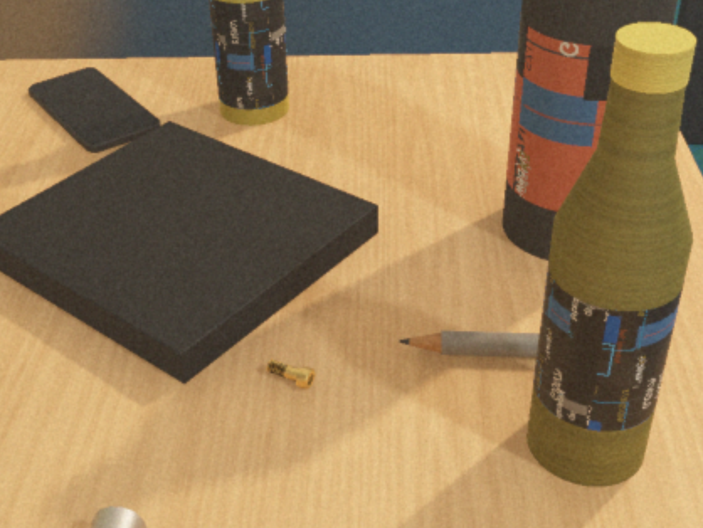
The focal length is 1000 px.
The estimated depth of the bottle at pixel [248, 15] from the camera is seven hundred sixty-five millimetres.
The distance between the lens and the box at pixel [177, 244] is six hundred forty-seven millimetres.
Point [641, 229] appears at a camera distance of four hundred thirty-one millimetres.
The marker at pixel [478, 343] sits five hundred eighty-eight millimetres from the camera.
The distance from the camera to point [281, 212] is six hundred seventy-six millimetres.
